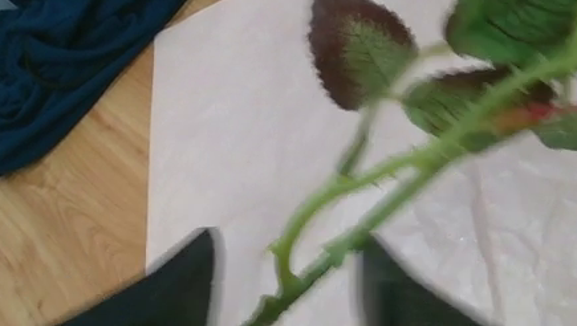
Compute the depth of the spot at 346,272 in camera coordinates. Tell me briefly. Roughly 35.2 cm.
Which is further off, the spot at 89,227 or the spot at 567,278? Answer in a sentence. The spot at 89,227 is the farther one.
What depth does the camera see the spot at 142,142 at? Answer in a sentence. The spot at 142,142 sits about 49.8 cm away.
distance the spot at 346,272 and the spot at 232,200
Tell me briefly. Roughly 11.1 cm.
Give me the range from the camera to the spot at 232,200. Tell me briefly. About 42.2 cm from the camera.
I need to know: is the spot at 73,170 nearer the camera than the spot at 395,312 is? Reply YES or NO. NO
